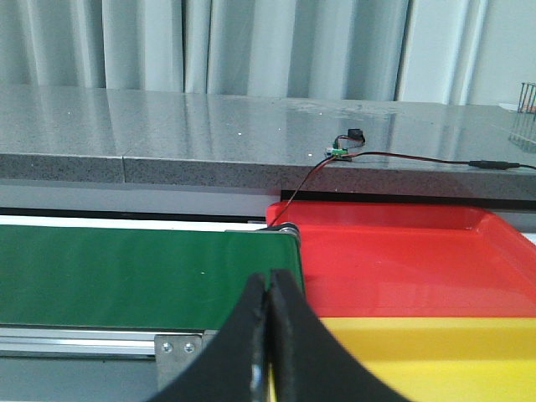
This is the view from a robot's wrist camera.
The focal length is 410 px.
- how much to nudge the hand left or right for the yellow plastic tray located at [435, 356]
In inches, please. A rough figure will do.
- That's 6 in to the right.
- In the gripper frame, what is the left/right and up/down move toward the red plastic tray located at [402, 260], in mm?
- Move the gripper 166 mm to the right and 193 mm down.
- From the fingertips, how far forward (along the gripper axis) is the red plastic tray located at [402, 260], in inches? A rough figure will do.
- Approx. 14 in.
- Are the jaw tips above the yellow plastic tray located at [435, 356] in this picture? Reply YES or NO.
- YES.
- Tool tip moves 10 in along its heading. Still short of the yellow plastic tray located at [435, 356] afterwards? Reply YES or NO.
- NO
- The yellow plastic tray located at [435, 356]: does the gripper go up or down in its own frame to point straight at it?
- It's down.
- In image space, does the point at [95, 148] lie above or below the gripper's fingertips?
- In the 2D image, the point at [95, 148] is above the gripper's fingertips.
